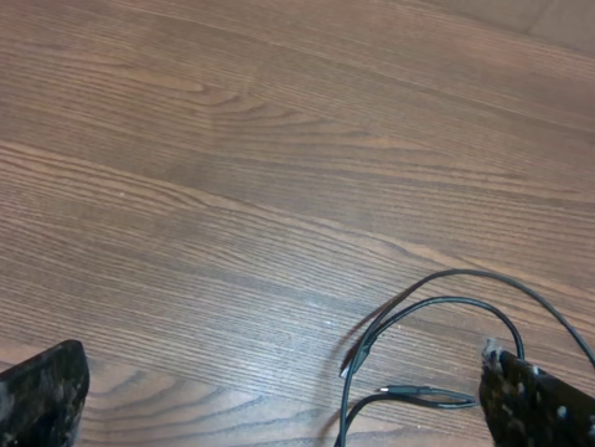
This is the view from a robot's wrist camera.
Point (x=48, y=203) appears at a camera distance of 34 centimeters.
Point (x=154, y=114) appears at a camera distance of 40 centimeters.
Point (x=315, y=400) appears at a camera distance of 32 centimeters.
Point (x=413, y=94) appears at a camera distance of 48 centimeters.
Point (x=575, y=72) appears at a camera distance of 56 centimeters.
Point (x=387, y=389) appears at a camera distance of 33 centimeters.
